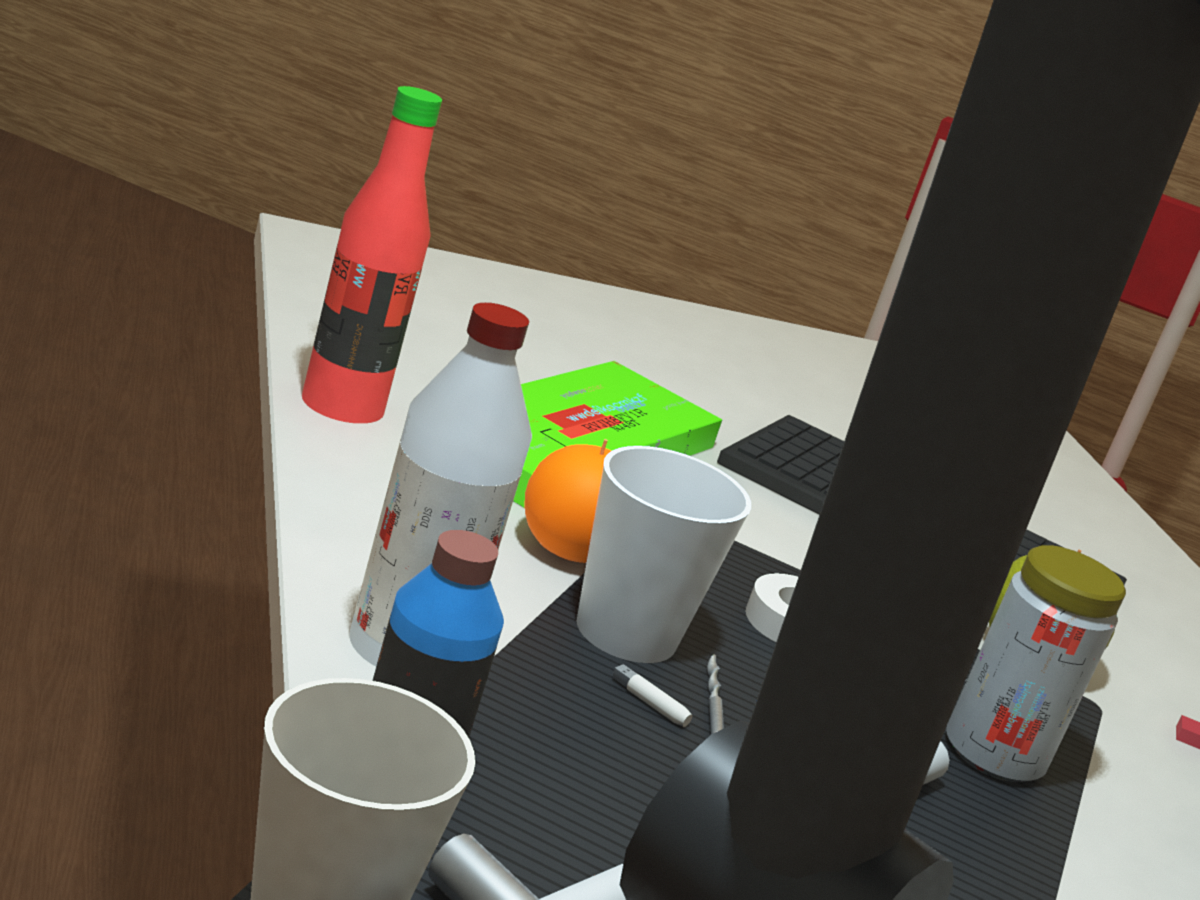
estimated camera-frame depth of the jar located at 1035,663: 38.3 inches
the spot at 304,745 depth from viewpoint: 28.7 inches
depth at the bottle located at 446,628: 32.0 inches
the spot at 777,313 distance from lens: 130.5 inches
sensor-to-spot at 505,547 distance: 43.0 inches
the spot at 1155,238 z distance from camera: 90.9 inches
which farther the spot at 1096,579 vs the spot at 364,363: the spot at 364,363
